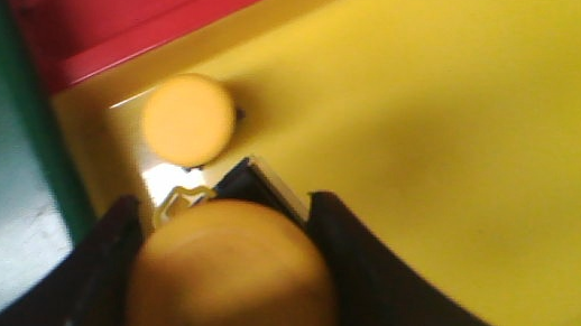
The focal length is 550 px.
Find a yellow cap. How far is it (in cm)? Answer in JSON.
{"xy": [188, 113], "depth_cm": 22.7}
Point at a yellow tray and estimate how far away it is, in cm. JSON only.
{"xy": [411, 82], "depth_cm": 29.8}
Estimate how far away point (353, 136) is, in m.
0.296
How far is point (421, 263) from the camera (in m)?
0.286
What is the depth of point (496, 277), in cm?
28.4
